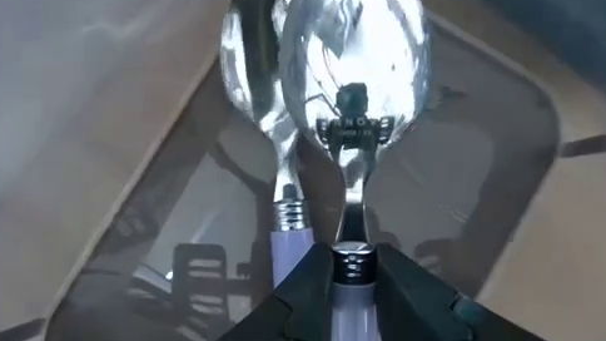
What is the distance between the camera and the silver spoon near column 353, row 36? Answer: 9.7cm.
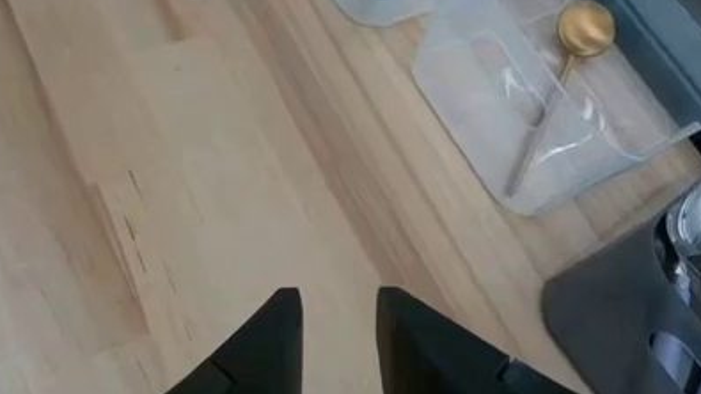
What is the distance between the camera and the spot at column 501, row 144? Answer: 33.2cm.
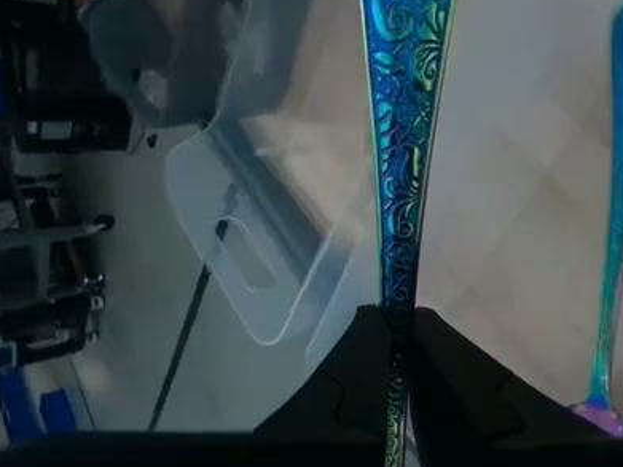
What is the distance between the camera and the spot at column 360, row 184? Answer: 29.3cm.
